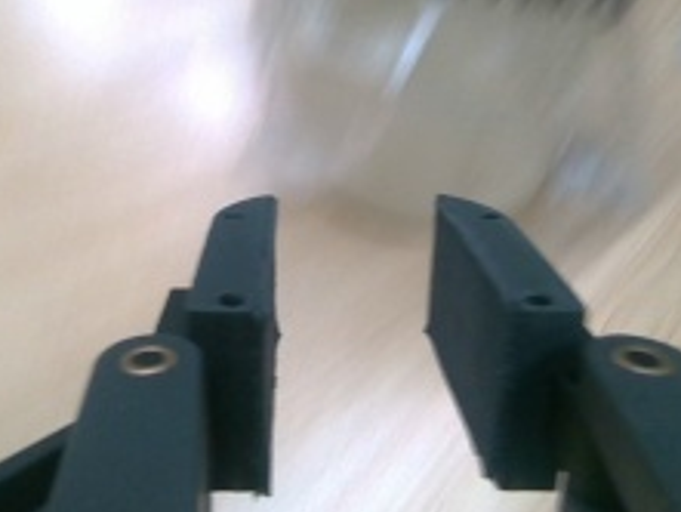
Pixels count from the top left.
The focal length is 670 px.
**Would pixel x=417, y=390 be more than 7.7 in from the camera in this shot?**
Yep.

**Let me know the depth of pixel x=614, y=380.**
Approximately 6.9 cm.

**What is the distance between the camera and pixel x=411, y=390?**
Approximately 25.0 cm.

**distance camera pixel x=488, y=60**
Approximately 22.5 cm.

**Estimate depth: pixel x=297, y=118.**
Approximately 26.7 cm.

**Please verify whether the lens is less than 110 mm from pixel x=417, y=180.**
Nope.

